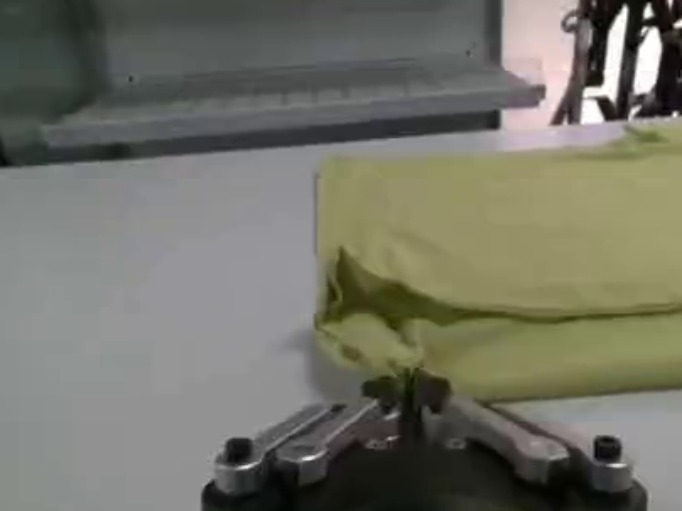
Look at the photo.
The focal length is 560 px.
[INFO] 3D dist the surface at <75, 489> to the surface at <297, 66>: 48.2 inches
[INFO] shallower of the surface at <297, 66> and the surface at <627, 137>: the surface at <627, 137>
[INFO] the surface at <444, 81> observed depth: 42.4 inches
[INFO] which farther the surface at <169, 193> or the surface at <75, 489>: the surface at <169, 193>
[INFO] the surface at <603, 262> depth from viewpoint: 11.8 inches
[INFO] depth reading for the surface at <301, 37>: 50.1 inches
